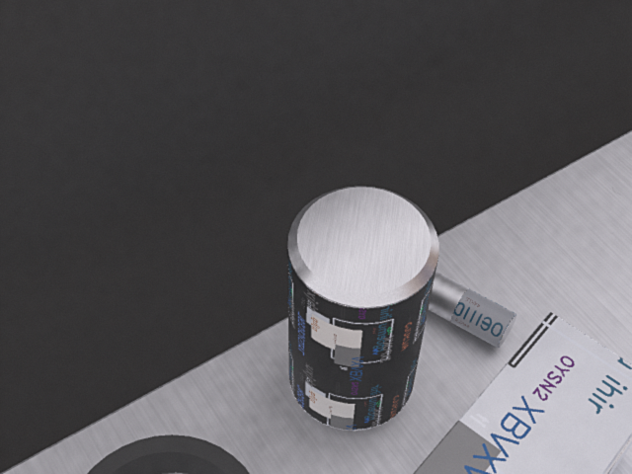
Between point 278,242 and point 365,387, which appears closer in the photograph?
point 365,387

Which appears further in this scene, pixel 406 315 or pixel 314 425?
pixel 314 425

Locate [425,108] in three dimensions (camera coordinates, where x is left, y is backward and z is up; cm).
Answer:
(-7.9, -71.3, 9.4)

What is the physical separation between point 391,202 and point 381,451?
137 mm

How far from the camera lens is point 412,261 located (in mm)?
417

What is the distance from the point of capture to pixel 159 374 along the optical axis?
75.9cm

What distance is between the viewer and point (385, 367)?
45.1cm

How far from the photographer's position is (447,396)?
0.515m

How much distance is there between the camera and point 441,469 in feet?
1.355

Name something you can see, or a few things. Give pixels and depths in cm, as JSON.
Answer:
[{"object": "can", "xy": [357, 304], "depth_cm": 40.7}]

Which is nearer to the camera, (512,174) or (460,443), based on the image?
(460,443)

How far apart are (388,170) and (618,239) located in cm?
21.2

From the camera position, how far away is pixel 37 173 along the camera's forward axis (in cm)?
53.6

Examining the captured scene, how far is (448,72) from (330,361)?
1.043ft

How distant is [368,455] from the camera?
1.620ft

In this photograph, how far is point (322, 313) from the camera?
420 millimetres

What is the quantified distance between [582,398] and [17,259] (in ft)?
1.083

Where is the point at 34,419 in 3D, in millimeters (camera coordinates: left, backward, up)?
(202, -702, -130)
